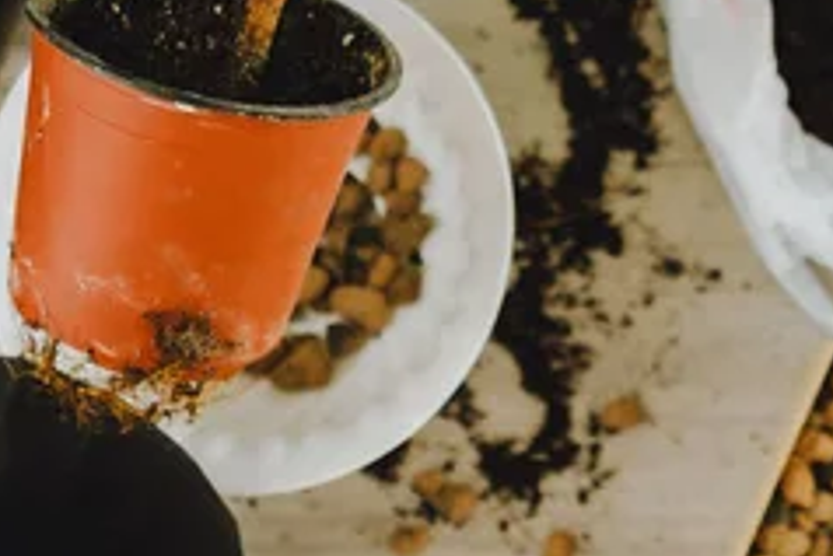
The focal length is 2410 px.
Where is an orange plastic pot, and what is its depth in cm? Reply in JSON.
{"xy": [176, 180], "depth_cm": 79.7}
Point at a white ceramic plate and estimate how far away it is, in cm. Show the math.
Pixel: (418, 333)
Opposite edges: (5, 347), (509, 194)
Apparent size = √((509 − 5)² + (347 − 194)²) = 527 px
Real size ≈ 22.9 cm
Distance = focal length × real size ÷ apparent size = 2410 × 22.9 ÷ 527 = 104.7 cm
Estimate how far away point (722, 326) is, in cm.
110.9
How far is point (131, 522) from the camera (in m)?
0.880
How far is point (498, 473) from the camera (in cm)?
109.7
